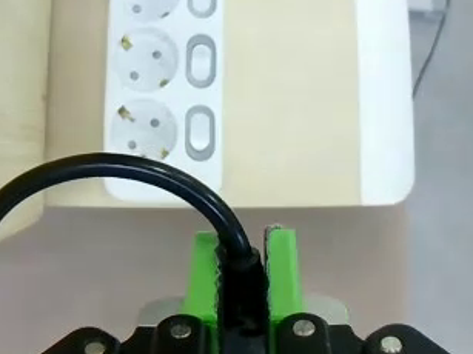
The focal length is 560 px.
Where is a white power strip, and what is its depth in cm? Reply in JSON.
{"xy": [164, 93], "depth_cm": 32.3}
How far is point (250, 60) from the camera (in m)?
0.372
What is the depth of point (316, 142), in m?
0.372
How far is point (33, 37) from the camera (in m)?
0.304
